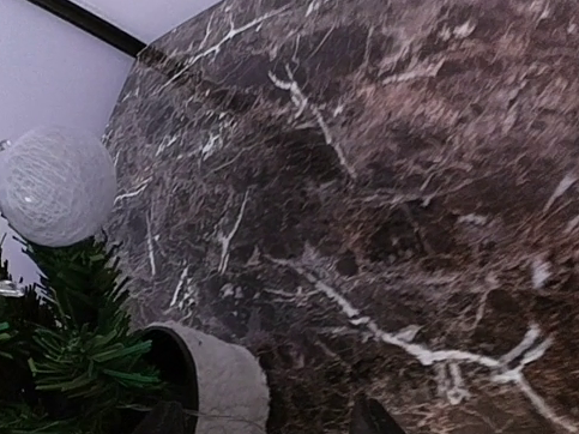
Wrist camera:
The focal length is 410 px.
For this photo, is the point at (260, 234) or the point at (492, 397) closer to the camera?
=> Pretty sure it's the point at (492, 397).
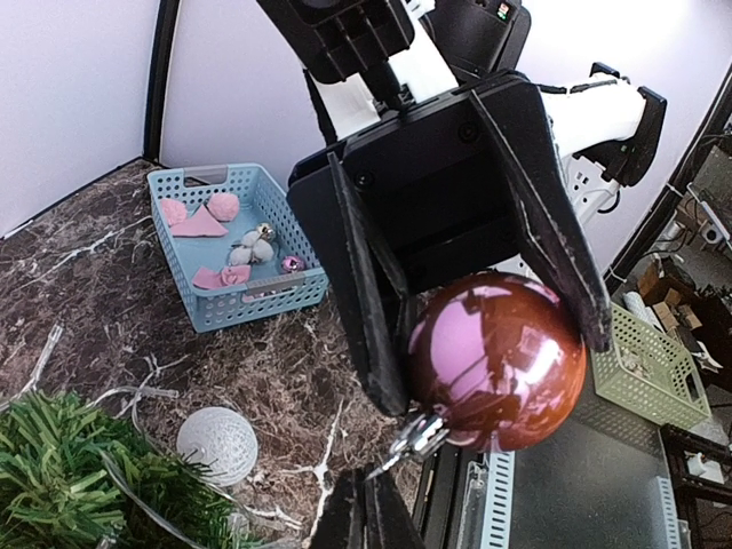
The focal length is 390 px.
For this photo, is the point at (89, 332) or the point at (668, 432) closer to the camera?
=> Pretty sure it's the point at (89, 332).
